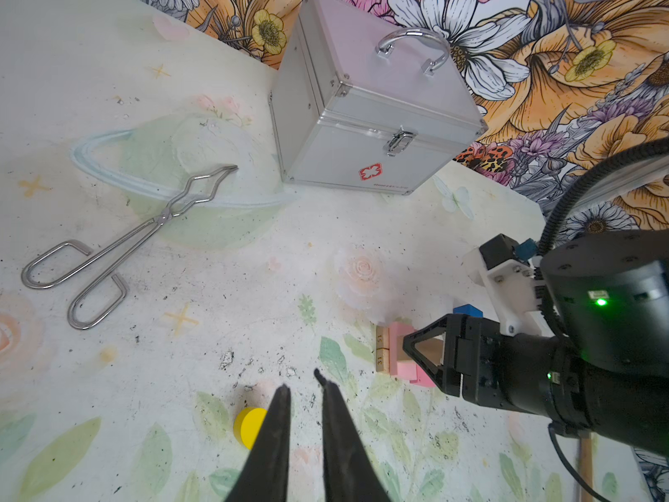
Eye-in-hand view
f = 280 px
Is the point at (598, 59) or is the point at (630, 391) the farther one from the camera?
The point at (598, 59)

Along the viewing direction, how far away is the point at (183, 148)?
13.4 inches

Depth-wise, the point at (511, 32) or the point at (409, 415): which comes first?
The point at (409, 415)

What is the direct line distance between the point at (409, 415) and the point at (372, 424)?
2.2 inches

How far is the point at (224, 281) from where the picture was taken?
12.0 inches

